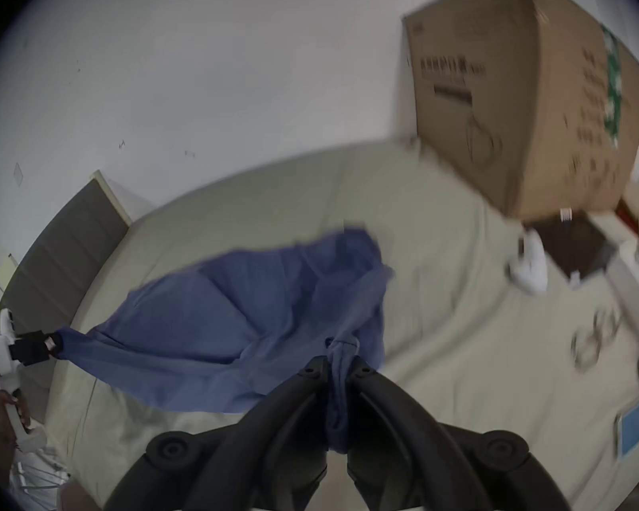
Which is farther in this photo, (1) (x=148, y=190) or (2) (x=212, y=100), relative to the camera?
(1) (x=148, y=190)

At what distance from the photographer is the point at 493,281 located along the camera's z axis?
10.21 inches

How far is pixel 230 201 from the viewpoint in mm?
648

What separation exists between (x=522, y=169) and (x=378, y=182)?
1.064 feet

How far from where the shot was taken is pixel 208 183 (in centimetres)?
90.8

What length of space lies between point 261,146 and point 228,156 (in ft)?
0.496

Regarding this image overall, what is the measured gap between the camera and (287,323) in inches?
10.49

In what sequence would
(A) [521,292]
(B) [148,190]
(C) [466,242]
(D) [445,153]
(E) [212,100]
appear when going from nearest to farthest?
(A) [521,292]
(C) [466,242]
(D) [445,153]
(E) [212,100]
(B) [148,190]

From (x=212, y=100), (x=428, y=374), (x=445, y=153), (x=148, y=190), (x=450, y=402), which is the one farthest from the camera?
(x=148, y=190)

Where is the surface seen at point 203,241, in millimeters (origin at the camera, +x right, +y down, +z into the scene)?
(-290, -38, 522)

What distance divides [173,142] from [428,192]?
97.7cm

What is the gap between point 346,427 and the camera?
0.078m

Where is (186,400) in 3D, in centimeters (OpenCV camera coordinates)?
(-18.0, 18.8, 22.6)

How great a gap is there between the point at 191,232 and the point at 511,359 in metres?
0.737

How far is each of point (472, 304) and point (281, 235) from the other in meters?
0.357

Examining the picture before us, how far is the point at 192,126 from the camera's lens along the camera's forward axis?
72.5 centimetres

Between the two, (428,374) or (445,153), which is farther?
(445,153)

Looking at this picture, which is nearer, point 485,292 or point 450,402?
point 450,402

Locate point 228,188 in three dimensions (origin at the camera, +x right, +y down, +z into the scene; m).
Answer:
(-0.324, -0.238, 0.740)

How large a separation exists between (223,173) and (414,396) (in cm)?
99.6

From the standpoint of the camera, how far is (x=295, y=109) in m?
0.723

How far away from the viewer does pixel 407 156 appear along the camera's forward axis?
23.69 inches

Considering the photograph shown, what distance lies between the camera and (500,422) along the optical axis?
138 mm
